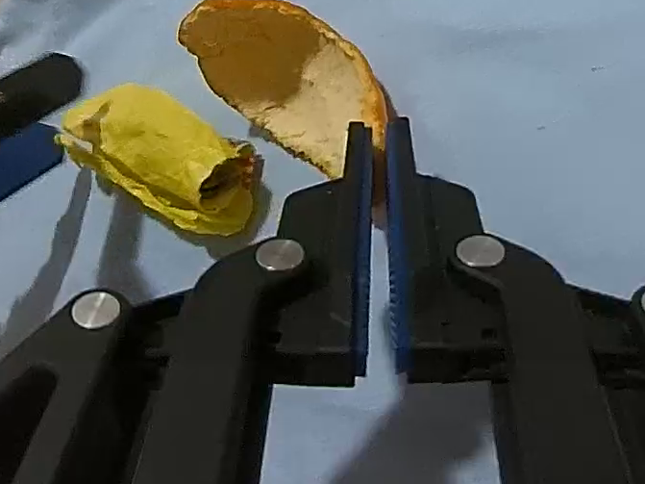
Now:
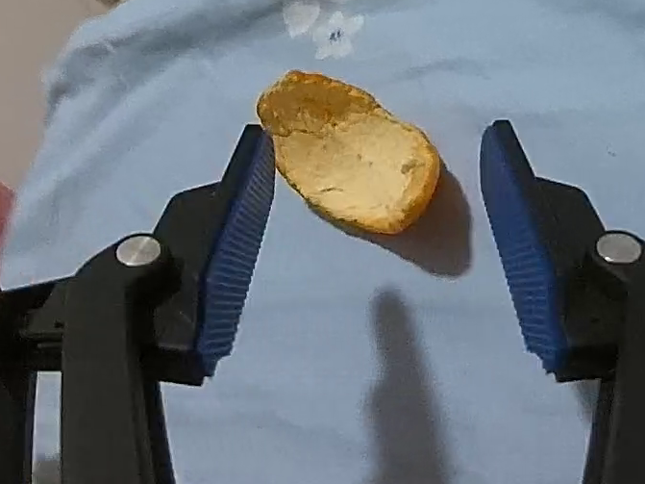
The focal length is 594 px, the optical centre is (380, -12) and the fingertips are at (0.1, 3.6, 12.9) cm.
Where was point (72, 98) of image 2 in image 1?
[14, 46]
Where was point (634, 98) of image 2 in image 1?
[619, 10]
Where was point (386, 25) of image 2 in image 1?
out of view
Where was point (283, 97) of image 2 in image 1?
[209, 21]
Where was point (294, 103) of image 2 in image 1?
[224, 26]
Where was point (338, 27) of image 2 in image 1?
out of view
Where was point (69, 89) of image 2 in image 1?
[11, 37]
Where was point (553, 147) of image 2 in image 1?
[530, 68]
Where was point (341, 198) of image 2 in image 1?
[285, 119]
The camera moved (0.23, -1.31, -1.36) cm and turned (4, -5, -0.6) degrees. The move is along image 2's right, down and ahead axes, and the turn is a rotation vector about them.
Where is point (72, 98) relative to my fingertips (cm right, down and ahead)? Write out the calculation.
Match in image 1: (14, 46)
Lens distortion: too large to triangulate
Depth ≈ 31.2 cm
Right of the camera ≈ -18.1 cm
Down from the camera ≈ 6.5 cm
From the fingertips = (right, down, depth) - fingertips = (-18.1, 6.5, 31.2) - (0.1, 3.6, 12.9) = (-18.2, 2.9, 18.3) cm
If I closed now, would that point be between the fingertips? no
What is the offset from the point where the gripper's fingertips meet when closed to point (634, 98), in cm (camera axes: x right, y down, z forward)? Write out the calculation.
Match in image 1: (619, 10)
Lens distortion: too large to triangulate
Depth ≈ 13.5 cm
Right of the camera ≈ 6.3 cm
Down from the camera ≈ 2.7 cm
From the fingertips = (right, down, depth) - fingertips = (6.3, 2.7, 13.5) - (0.1, 3.6, 12.9) = (6.2, -0.9, 0.6) cm
If I closed now, would that point be between the fingertips? no
